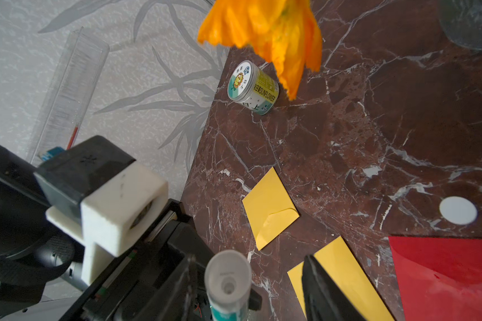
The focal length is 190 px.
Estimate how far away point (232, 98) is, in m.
0.407
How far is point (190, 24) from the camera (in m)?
0.635
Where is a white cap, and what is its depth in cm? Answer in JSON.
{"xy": [458, 210], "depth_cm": 17.7}
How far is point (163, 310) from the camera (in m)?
0.063
